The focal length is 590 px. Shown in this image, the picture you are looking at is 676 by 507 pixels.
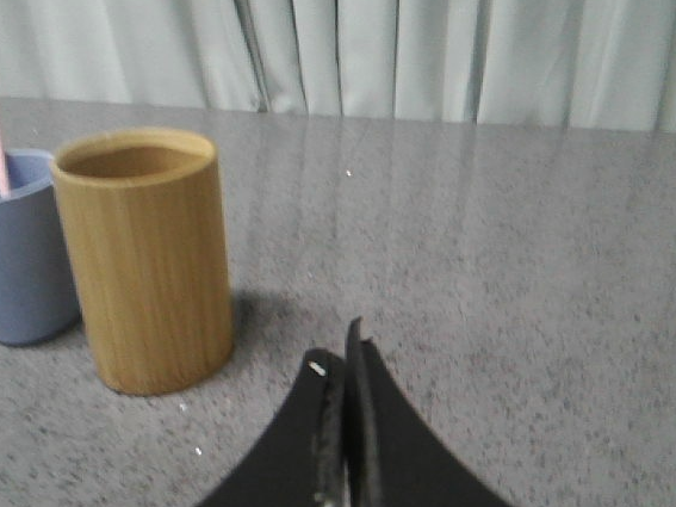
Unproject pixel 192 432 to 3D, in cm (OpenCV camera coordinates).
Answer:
(-7.4, 9.1, 30.4)

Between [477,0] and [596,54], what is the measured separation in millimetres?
155

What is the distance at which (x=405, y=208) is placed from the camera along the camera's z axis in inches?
21.06

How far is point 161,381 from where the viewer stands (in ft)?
1.056

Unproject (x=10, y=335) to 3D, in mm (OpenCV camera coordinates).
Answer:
(-198, 50, 358)

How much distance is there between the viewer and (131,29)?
787 mm

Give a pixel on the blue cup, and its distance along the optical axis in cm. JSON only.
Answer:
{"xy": [7, 246], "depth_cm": 32.2}

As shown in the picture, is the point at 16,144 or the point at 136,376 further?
the point at 16,144

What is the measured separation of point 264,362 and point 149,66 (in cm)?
60.3

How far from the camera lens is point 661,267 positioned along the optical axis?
0.445 meters

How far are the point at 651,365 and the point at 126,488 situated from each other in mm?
293

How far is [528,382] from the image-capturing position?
1.106 ft

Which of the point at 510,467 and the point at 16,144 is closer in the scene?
the point at 510,467

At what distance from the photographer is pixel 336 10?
73.5 cm

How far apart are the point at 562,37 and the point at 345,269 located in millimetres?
455

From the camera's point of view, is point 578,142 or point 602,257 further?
point 578,142

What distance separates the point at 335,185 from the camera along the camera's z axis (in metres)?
0.582

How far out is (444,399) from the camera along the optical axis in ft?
1.070
